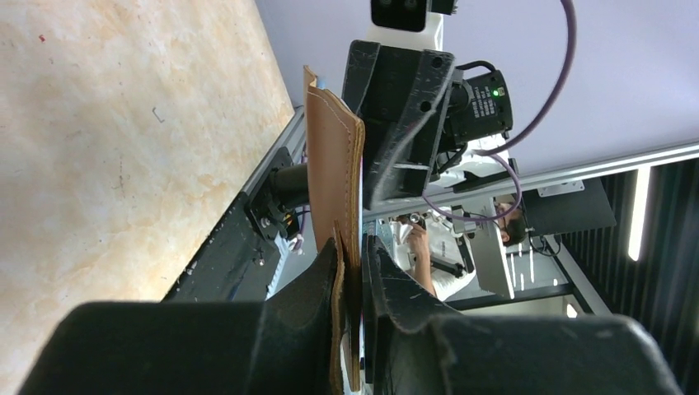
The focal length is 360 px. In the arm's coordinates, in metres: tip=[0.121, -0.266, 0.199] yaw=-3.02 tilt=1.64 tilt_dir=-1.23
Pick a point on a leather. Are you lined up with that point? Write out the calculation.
Leather: pixel (333, 123)
Going straight down, the gripper lands at: (15, 324)
Error right in the picture: about -0.053 m (measured in the arm's xy plane; from this camera angle, the point appears right of the landing spot)
Error up in the picture: about 0.000 m
Picture right, in the arm's axes = (cos(yaw), sin(yaw)) = (cos(-3.02), sin(-3.02)) = (-0.993, -0.121)
Picture up, in the arm's axes = (-sin(yaw), cos(yaw)) = (0.121, -0.993)
Move = error right * picture right + error up * picture up = -0.053 * (-0.993, -0.121) + 0.000 * (0.121, -0.993) = (0.053, 0.006) m
Goal = tip + move = (0.121, -0.266) + (0.053, 0.006) = (0.174, -0.260) m
Length of the move = sqrt(0.053^2 + 0.006^2) = 0.053 m
Lined up (within 0.02 m)? 0.053 >= 0.02, so no
